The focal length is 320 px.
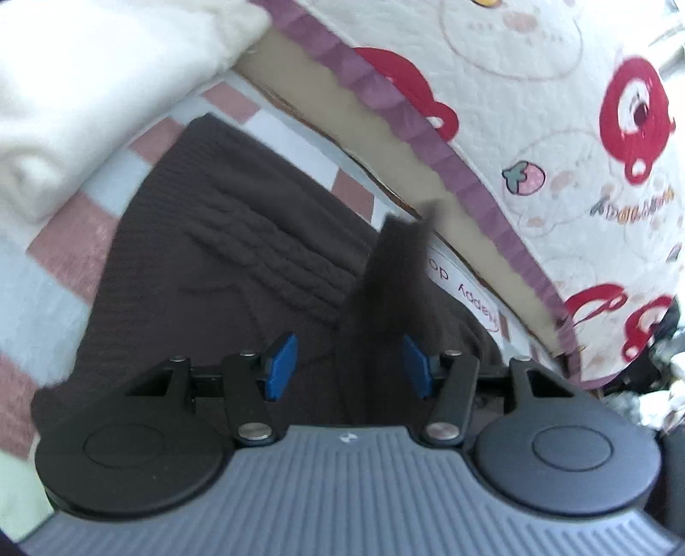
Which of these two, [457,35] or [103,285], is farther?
[457,35]

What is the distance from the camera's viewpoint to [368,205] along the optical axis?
44.0 centimetres

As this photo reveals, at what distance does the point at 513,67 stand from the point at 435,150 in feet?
0.58

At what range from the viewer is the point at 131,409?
0.06 meters

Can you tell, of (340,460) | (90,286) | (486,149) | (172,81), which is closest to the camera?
(340,460)

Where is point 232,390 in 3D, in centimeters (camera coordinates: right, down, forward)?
(-3.1, 3.2, 7.9)

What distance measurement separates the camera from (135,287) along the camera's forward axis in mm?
176

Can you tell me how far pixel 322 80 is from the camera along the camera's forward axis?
1.267 feet

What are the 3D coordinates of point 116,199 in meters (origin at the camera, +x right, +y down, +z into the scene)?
(-0.173, -0.055, 0.190)

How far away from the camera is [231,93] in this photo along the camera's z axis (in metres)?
0.35

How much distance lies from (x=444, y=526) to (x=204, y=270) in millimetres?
223

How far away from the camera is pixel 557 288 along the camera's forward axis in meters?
0.57

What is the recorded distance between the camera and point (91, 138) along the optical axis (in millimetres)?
160

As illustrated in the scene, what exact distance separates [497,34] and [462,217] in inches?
12.20

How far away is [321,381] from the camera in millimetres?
251

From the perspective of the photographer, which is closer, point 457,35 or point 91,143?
point 91,143

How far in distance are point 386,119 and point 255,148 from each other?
0.650 ft

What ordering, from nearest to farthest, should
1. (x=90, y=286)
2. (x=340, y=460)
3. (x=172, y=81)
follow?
(x=340, y=460) < (x=90, y=286) < (x=172, y=81)

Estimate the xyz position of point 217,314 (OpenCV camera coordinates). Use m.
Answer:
(-0.091, 0.030, 0.213)

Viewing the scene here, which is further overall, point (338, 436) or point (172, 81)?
point (172, 81)

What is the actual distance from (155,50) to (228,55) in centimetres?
11.6

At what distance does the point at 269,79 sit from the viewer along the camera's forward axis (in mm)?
392

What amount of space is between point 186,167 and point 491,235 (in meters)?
0.48
